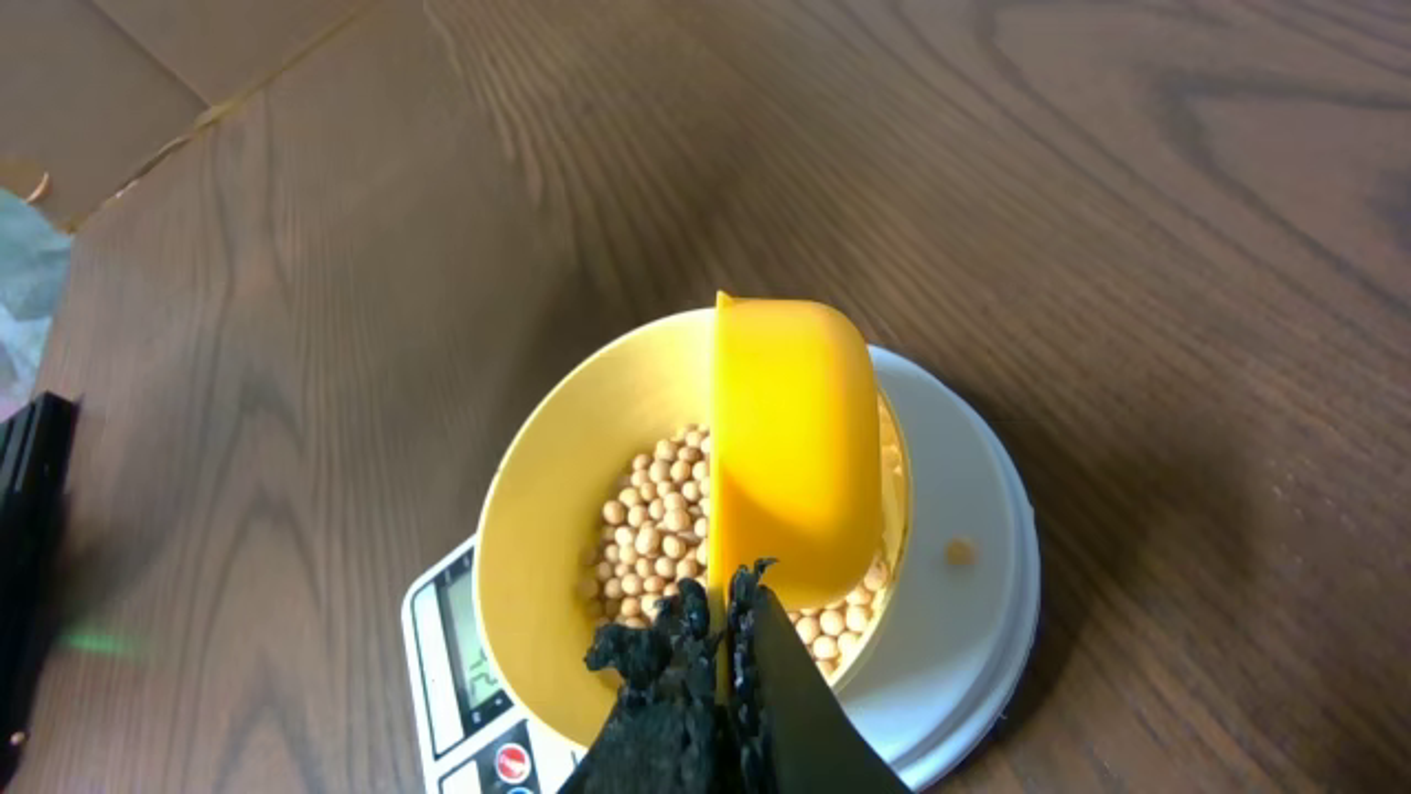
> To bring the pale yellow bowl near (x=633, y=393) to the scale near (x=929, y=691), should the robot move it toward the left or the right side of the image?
Right
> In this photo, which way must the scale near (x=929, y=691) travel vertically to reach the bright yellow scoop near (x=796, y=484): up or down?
Up
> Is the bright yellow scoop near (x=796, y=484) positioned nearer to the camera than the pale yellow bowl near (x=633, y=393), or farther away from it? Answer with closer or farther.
Closer
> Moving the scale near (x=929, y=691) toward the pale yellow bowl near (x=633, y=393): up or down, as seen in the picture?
Up
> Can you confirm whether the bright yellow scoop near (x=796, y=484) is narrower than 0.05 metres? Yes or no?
Yes
